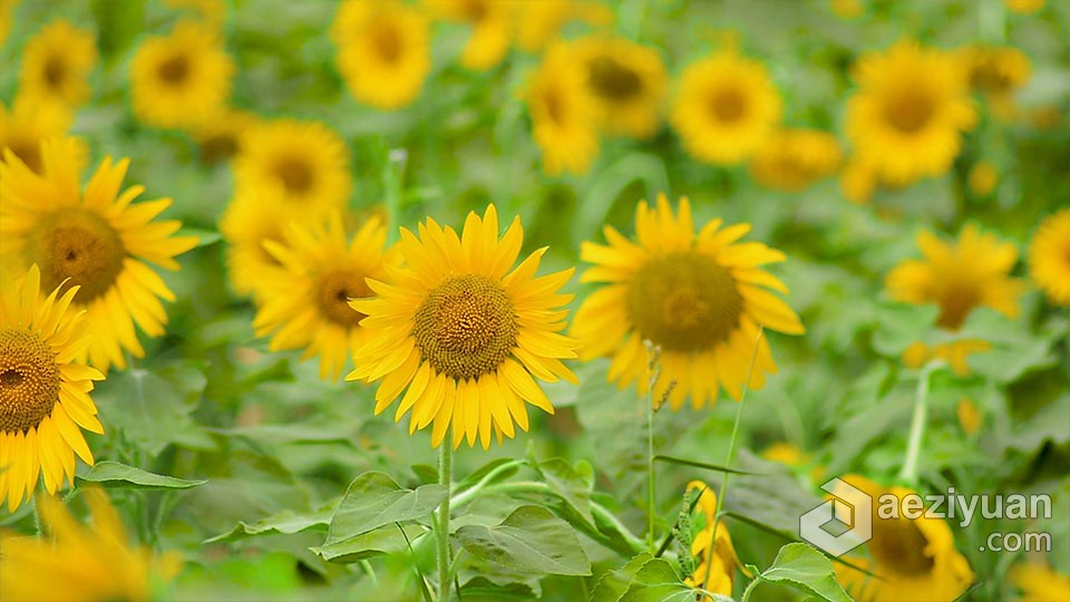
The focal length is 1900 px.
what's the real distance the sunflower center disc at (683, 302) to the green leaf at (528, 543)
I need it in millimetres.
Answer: approx 337 millimetres
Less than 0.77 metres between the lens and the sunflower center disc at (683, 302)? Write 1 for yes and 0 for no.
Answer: 0
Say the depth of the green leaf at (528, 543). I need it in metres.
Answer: 1.250 metres, roughly.
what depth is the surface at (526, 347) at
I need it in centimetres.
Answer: 127.5 centimetres from the camera.
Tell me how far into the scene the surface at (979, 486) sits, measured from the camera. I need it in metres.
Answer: 1.733 metres or so.
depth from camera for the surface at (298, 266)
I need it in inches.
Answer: Depth: 60.4 inches.
